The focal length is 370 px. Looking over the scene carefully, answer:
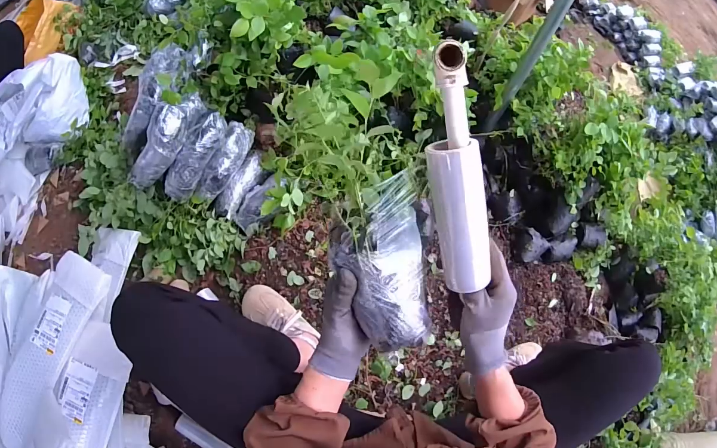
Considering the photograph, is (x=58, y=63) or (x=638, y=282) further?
(x=638, y=282)

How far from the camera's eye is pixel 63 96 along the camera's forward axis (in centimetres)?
72.7

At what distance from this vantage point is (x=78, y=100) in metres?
0.793

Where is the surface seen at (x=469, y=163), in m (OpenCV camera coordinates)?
(0.102, -0.055, 0.324)

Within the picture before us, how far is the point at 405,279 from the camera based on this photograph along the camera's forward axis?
37.4 centimetres

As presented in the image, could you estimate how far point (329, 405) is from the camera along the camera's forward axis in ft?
1.303

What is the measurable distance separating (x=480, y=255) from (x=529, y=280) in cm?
63.8

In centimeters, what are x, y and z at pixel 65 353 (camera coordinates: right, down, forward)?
(-55.7, 25.4, 50.1)

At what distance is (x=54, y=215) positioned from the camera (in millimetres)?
723

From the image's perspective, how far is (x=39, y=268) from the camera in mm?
674

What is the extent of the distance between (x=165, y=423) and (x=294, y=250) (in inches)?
19.63

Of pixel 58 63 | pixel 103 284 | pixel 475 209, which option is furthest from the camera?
pixel 58 63

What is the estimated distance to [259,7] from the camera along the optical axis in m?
0.587

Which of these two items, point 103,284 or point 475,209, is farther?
point 103,284

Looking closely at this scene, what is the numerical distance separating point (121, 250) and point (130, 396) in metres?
0.330

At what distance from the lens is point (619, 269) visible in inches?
38.44

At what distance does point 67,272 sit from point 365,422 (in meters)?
0.661

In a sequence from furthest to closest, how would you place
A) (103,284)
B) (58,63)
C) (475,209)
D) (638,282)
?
(638,282) → (58,63) → (103,284) → (475,209)

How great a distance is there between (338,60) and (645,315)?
1.118 m

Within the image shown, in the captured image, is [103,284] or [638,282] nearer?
[103,284]

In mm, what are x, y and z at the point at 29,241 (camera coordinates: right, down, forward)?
(-883, 59, 685)

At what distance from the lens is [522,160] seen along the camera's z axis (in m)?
0.871

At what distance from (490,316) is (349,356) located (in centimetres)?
16.4
